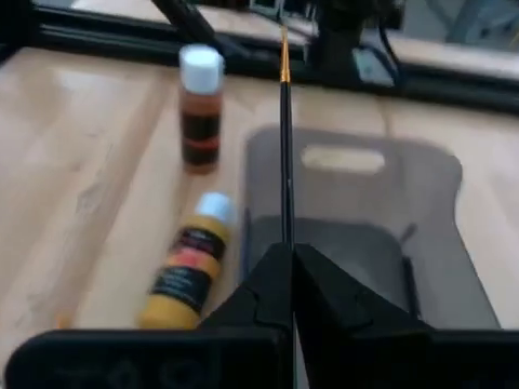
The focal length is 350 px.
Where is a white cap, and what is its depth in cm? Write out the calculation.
Location: (201, 61)
Edge pixels: (201, 44), (201, 93)
Size in pixels = 93 − 44 = 49 px
Real size ≈ 3.5 cm
Distance from the camera = focal length × real size / size in pixels = 350 × 3.5 / 49 = 25.0 cm
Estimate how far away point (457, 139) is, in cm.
38.1
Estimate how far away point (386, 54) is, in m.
0.41
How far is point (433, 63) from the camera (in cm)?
48.5
